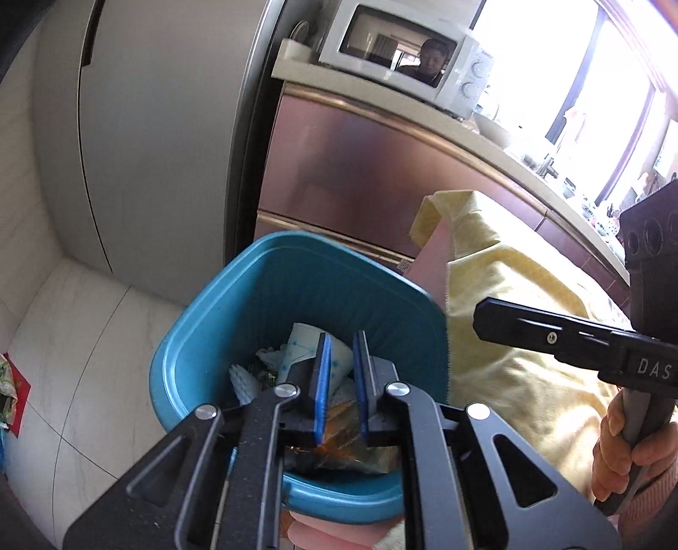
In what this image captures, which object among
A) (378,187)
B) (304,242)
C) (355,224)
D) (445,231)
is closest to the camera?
(304,242)

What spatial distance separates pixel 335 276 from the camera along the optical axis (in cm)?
24.0

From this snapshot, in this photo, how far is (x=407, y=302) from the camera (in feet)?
0.756

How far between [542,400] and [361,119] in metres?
0.516

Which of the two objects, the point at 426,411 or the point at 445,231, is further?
the point at 445,231

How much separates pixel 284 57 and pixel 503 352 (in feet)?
1.816

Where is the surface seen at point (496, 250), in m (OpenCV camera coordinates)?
(0.148, -0.022, 0.219)

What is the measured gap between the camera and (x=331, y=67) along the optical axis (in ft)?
1.719

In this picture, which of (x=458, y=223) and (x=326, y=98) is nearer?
(x=458, y=223)

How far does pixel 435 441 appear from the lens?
5.2cm

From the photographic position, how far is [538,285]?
0.217m

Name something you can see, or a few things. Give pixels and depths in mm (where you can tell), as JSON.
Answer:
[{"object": "yellow cloth", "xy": [509, 296]}, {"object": "grey fridge", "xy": [170, 127], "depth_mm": 374}, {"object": "microwave", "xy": [403, 55], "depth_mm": 480}, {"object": "blue plastic bin", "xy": [271, 296], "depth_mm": 245}]

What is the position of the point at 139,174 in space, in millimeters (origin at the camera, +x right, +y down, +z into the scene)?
(-478, -232, 442)

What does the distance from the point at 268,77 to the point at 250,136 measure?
0.134 meters

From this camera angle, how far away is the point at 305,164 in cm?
52.8

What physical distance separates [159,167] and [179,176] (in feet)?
0.201

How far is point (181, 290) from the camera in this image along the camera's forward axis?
711mm

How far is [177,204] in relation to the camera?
0.503m
